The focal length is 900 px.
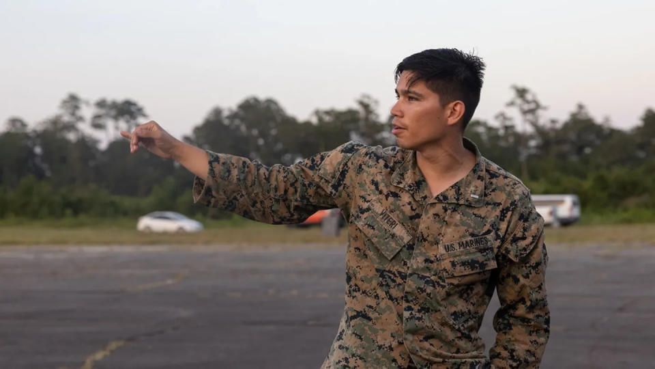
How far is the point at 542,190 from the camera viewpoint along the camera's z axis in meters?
60.1

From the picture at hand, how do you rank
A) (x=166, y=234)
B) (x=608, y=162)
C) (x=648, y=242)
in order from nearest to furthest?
(x=648, y=242)
(x=166, y=234)
(x=608, y=162)

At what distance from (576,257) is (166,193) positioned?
48.7 metres

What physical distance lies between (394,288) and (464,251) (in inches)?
10.3

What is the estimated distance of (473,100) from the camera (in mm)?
3262

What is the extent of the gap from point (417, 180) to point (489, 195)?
0.25 metres

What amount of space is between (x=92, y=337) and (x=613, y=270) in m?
11.5

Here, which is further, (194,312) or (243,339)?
(194,312)

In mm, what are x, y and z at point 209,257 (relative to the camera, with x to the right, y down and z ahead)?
(-2941, 1833, 22562)

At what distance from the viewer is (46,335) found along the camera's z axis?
9.66 meters

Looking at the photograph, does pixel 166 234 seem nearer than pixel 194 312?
No

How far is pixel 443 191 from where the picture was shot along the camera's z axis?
309cm

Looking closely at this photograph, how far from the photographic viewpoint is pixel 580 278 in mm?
16000

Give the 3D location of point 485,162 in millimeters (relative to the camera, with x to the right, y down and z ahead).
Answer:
(568, -80, 3246)

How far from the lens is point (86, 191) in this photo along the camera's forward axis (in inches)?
2623

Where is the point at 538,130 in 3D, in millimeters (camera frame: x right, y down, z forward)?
(18244, -4627, 78000)

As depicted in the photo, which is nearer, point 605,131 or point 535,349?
point 535,349

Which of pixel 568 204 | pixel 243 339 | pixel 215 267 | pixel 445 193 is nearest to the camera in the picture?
pixel 445 193

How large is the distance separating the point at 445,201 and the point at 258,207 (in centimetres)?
66

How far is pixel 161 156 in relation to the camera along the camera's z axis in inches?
124

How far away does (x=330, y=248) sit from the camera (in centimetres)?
2727

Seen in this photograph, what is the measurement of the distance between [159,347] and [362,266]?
20.2 ft

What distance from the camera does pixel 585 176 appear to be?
68.1m
